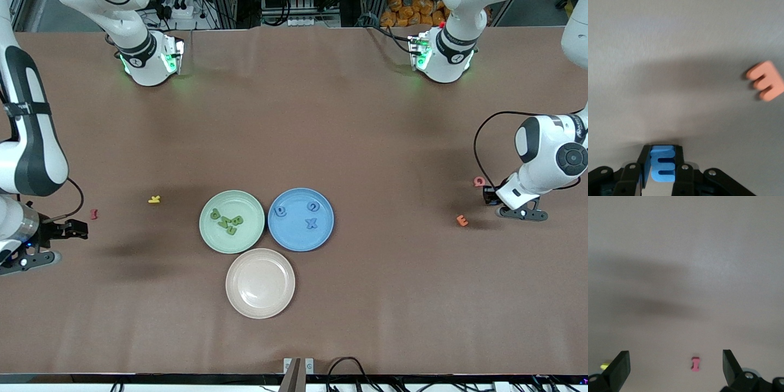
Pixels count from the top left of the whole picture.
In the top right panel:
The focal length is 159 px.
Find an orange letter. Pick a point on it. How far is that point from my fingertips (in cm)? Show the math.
Where the fingertips would meet: pixel (662, 159), depth ≈ 16.4 cm
Orange letter: pixel (766, 80), depth ≈ 13.6 cm
Forward = object depth - fingertip depth = 13.6 - 16.4 = -2.8 cm
Right of the fingertips ≈ 9.1 cm
Down from the fingertips ≈ -7.9 cm
Total distance = √(forward² + right² + down²) = √((-2.8)² + 9.1² + (-7.9)²) = 12.4 cm
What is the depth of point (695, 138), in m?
0.158
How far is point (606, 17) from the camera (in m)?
0.138
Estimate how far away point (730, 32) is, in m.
0.136
